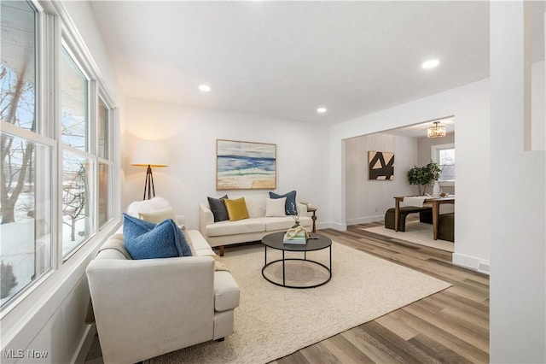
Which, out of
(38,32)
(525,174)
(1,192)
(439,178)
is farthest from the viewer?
(439,178)

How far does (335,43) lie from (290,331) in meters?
2.54

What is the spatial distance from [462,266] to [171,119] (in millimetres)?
4873

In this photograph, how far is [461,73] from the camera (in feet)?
9.23

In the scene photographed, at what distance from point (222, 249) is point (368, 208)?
172 inches

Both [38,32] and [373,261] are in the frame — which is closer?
[38,32]

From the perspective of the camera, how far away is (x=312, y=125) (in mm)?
5395

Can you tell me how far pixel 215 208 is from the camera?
392cm

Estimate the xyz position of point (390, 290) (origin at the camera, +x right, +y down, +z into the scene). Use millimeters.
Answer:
(1209, 1121, 2398)

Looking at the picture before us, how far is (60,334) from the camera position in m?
1.18

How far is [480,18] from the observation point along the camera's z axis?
6.08 feet

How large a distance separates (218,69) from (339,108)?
7.84 feet

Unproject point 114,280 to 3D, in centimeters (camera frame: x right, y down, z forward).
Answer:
(-85, 53, 125)

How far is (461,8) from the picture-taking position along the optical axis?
1.75 metres

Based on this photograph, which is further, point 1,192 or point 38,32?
point 38,32

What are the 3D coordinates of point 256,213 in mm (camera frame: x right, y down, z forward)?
(-310, 580, 4332)

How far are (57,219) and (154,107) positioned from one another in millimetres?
3041

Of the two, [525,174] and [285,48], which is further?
[285,48]

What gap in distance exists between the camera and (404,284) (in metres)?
2.53

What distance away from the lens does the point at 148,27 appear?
2.02m

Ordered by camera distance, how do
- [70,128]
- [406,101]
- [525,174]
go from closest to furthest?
[525,174], [70,128], [406,101]

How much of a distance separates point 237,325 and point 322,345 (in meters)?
0.66

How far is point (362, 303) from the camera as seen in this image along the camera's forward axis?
7.07 ft
